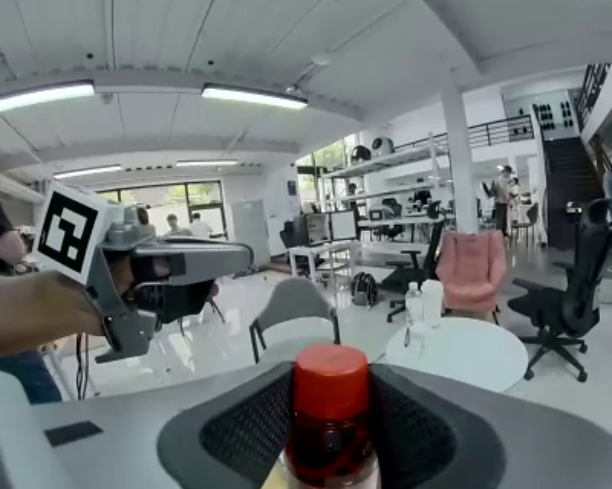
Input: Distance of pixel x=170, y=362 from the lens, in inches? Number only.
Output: 84.5
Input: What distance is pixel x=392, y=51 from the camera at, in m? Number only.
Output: 2.010
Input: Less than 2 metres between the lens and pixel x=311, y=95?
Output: no
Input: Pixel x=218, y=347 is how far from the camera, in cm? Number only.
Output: 242.4
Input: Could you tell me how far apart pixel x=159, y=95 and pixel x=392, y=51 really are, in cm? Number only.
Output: 274.2
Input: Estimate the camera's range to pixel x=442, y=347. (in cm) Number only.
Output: 74.2
